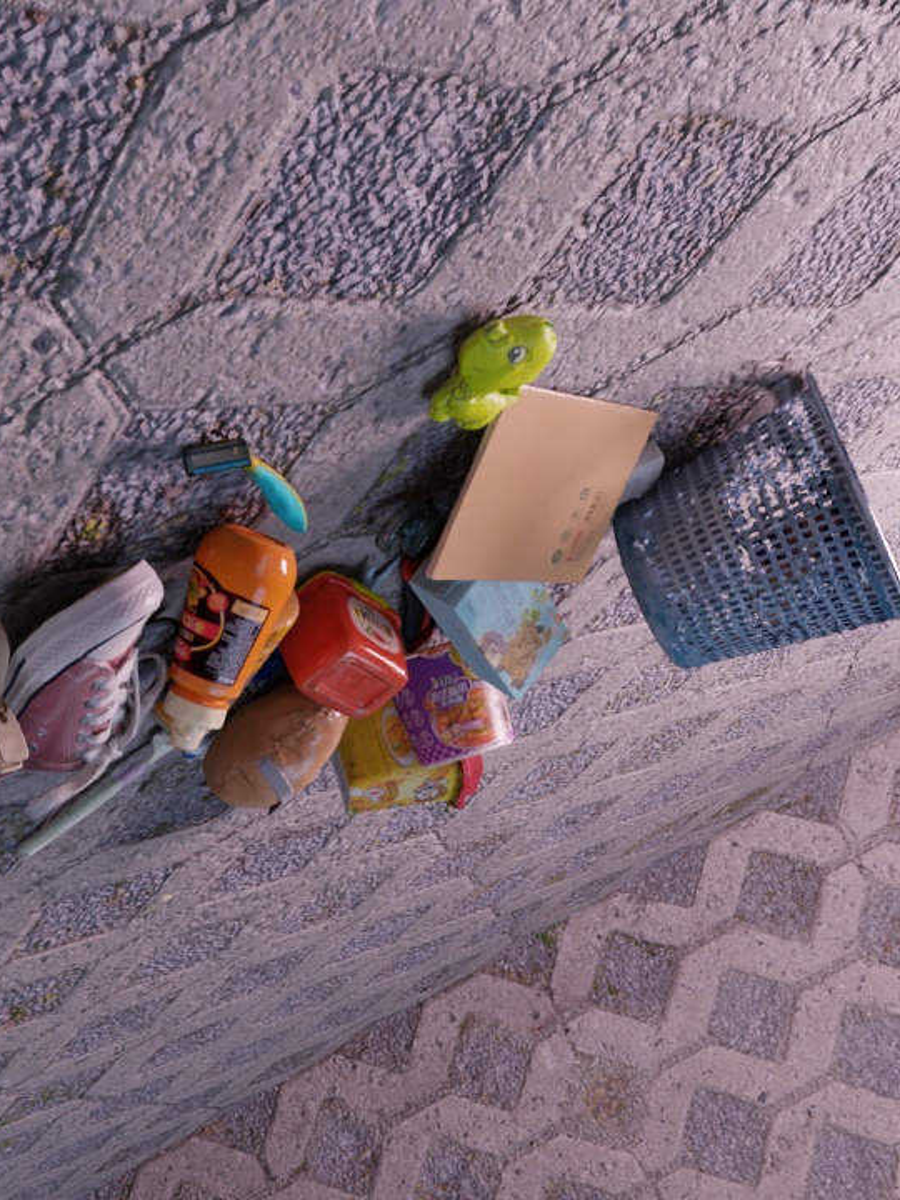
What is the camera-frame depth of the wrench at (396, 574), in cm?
119.3
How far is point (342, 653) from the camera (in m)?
1.085
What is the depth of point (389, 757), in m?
1.355
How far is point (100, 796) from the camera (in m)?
1.244
